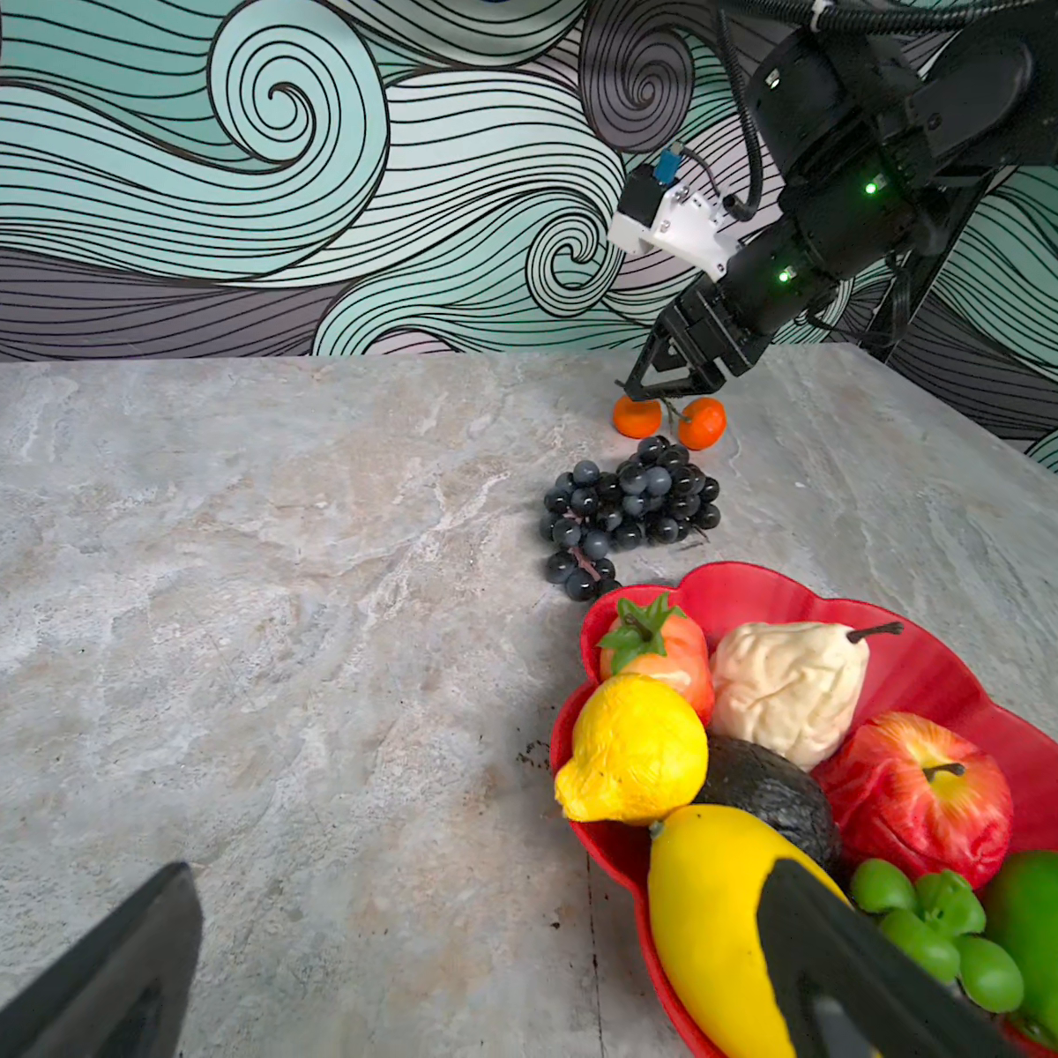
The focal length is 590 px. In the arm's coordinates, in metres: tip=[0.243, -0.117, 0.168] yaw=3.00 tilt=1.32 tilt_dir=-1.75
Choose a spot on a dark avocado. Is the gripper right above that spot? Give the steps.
Dark avocado: pixel (752, 780)
Where the gripper would land: below the picture
Error right in the picture ≈ 0.130 m
Error up in the picture ≈ 0.085 m
Picture right, in the arm's axes = (cos(yaw), sin(yaw)) = (cos(3.00), sin(3.00)) = (-0.990, 0.141)
Picture up, in the arm's axes = (-sin(yaw), cos(yaw)) = (-0.141, -0.990)
Move = error right × picture right + error up × picture up = 0.130 × (-0.990, 0.141) + 0.085 × (-0.141, -0.990) = (-0.141, -0.066) m
New position = tip + move = (0.243, -0.117) + (-0.141, -0.066) = (0.102, -0.183) m
Length of the move = √((-0.141)² + (-0.066)²) = 0.156 m
Lined up (within 0.02 m)? 0.156 ≥ 0.02, so no
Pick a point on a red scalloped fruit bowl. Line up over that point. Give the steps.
Red scalloped fruit bowl: pixel (923, 681)
Where the gripper would land: below the picture
Error right in the picture ≈ 0.263 m
Error up in the picture ≈ 0.157 m
Picture right, in the arm's axes = (cos(yaw), sin(yaw)) = (cos(3.00), sin(3.00)) = (-0.990, 0.141)
Picture up, in the arm's axes = (-sin(yaw), cos(yaw)) = (-0.141, -0.990)
Move = error right × picture right + error up × picture up = 0.263 × (-0.990, 0.141) + 0.157 × (-0.141, -0.990) = (-0.283, -0.118) m
New position = tip + move = (0.243, -0.117) + (-0.283, -0.118) = (-0.040, -0.235) m
Length of the move = √((-0.283)² + (-0.118)²) = 0.307 m
Lined up before moving (within 0.02 m)? 0.307 ≥ 0.02, so no
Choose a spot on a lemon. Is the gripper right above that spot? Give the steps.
Lemon: pixel (635, 773)
Where the gripper would land: below the picture
Error right in the picture ≈ 0.071 m
Error up in the picture ≈ 0.074 m
Picture right, in the arm's axes = (cos(yaw), sin(yaw)) = (cos(3.00), sin(3.00)) = (-0.990, 0.141)
Picture up, in the arm's axes = (-sin(yaw), cos(yaw)) = (-0.141, -0.990)
Move = error right × picture right + error up × picture up = 0.071 × (-0.990, 0.141) + 0.074 × (-0.141, -0.990) = (-0.081, -0.063) m
New position = tip + move = (0.243, -0.117) + (-0.081, -0.063) = (0.162, -0.180) m
Length of the move = √((-0.081)² + (-0.063)²) = 0.103 m
Lined up (within 0.02 m)? 0.103 ≥ 0.02, so no
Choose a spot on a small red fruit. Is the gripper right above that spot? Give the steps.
Small red fruit: pixel (917, 791)
Where the gripper would land: below the picture
Error right in the picture ≈ 0.194 m
Error up in the picture ≈ 0.080 m
Picture right, in the arm's axes = (cos(yaw), sin(yaw)) = (cos(3.00), sin(3.00)) = (-0.990, 0.141)
Picture up, in the arm's axes = (-sin(yaw), cos(yaw)) = (-0.141, -0.990)
Move = error right × picture right + error up × picture up = 0.194 × (-0.990, 0.141) + 0.080 × (-0.141, -0.990) = (-0.203, -0.052) m
New position = tip + move = (0.243, -0.117) + (-0.203, -0.052) = (0.040, -0.169) m
Length of the move = √((-0.203)² + (-0.052)²) = 0.210 m
Lined up (within 0.02 m)? 0.210 ≥ 0.02, so no
